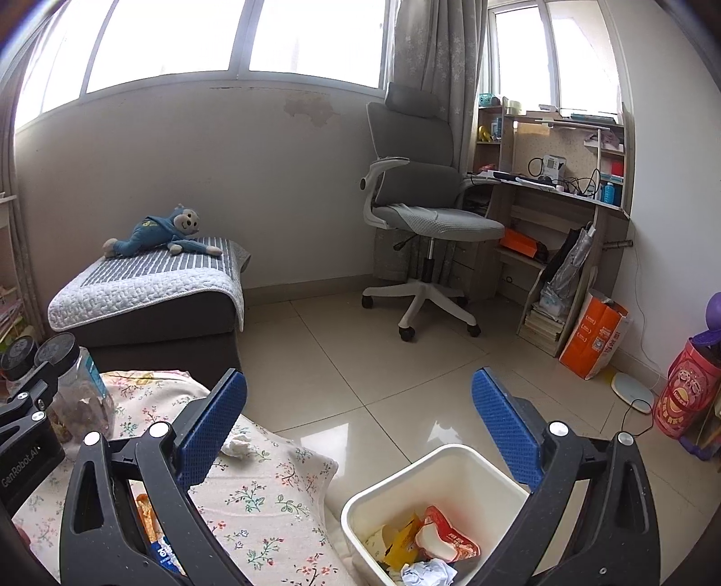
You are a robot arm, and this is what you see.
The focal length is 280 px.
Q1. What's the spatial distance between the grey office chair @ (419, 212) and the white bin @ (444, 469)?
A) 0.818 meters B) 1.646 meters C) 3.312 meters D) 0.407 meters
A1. A

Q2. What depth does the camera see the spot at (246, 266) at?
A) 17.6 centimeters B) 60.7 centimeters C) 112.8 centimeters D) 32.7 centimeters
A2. C

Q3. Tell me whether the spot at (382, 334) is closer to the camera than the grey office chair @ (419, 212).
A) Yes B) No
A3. B

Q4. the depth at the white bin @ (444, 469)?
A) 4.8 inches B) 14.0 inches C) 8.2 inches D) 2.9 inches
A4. B

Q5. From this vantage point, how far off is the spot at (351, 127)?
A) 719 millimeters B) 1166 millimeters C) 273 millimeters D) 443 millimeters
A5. B

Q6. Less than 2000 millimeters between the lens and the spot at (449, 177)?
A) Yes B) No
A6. A

